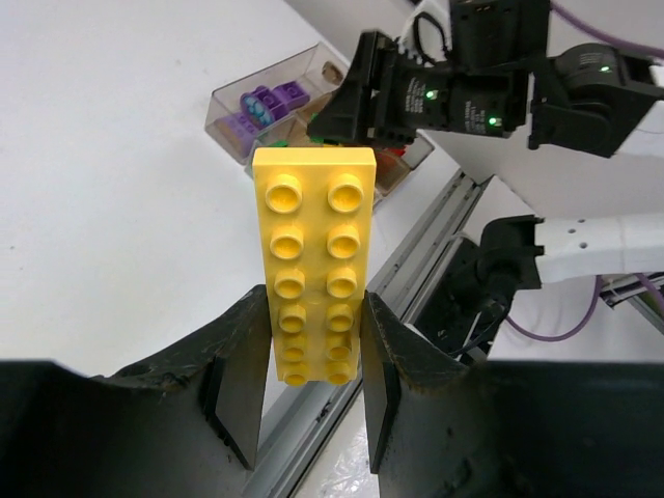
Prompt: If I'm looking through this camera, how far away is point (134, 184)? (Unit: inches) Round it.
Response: 18 in

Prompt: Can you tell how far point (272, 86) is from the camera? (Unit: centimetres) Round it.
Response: 60 cm

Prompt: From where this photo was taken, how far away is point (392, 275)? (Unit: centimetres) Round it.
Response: 57 cm

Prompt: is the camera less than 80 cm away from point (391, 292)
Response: yes

